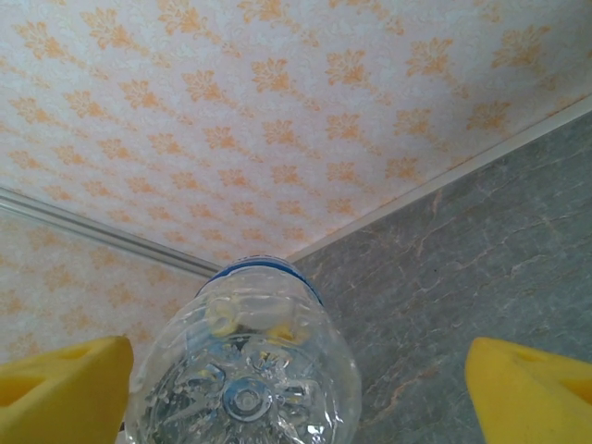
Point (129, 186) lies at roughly 26.7 in from the camera.
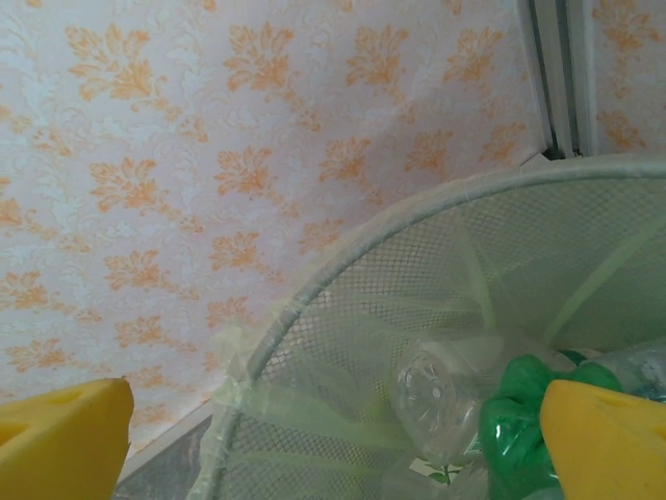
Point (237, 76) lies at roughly 11.5 in from the camera.
